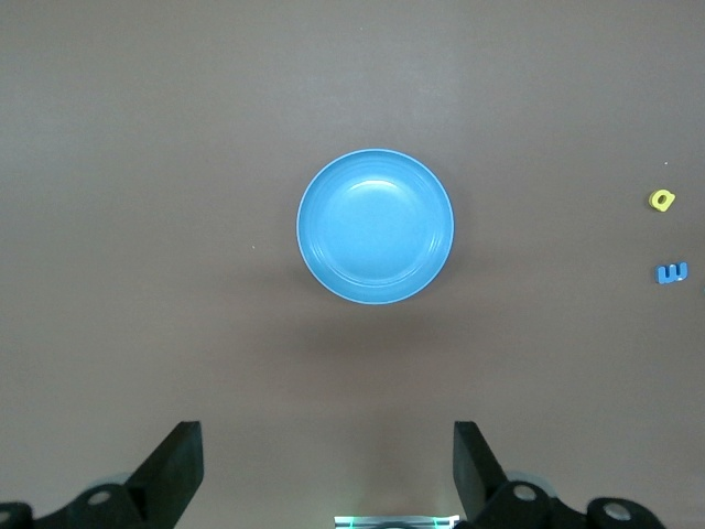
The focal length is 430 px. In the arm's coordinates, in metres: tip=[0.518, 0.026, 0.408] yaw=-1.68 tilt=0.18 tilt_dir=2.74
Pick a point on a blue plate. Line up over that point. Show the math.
Blue plate: at (375, 226)
Spot straight below the gripper: (363, 236)
Error right in the image ≈ 0.015 m
Error up in the image ≈ 0.012 m
Image right, in the arm's axes = (cos(yaw), sin(yaw)) = (cos(-1.68), sin(-1.68)) = (-0.109, -0.994)
Image up, in the arm's axes = (-sin(yaw), cos(yaw)) = (0.994, -0.109)
Move = error right × image right + error up × image up = 0.015 × (-0.109, -0.994) + 0.012 × (0.994, -0.109) = (0.010, -0.016) m
Goal = tip + move = (0.518, 0.026) + (0.010, -0.016) = (0.528, 0.010) m
Distance to move = √(0.010² + (-0.016)²) = 0.019 m
Lined up before moving (within 0.02 m)? 0.019 < 0.02, so yes
